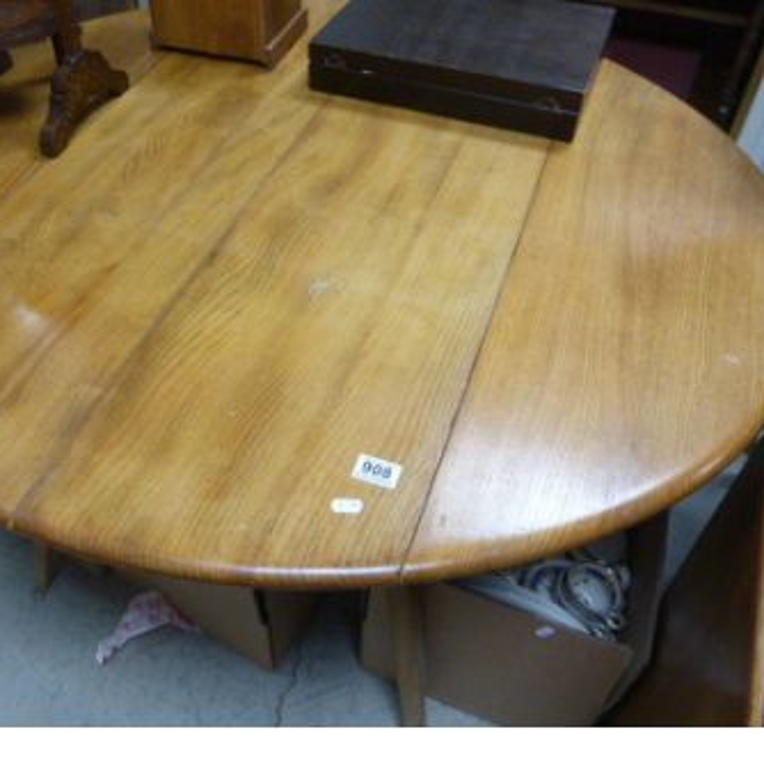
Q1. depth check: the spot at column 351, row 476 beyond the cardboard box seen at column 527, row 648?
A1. nope

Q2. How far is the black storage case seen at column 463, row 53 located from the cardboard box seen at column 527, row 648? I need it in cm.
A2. 73.8

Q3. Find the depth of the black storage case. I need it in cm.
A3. 133.0

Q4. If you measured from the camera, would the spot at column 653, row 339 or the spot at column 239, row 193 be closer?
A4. spot at column 653, row 339

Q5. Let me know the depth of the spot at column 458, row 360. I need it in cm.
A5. 106.2

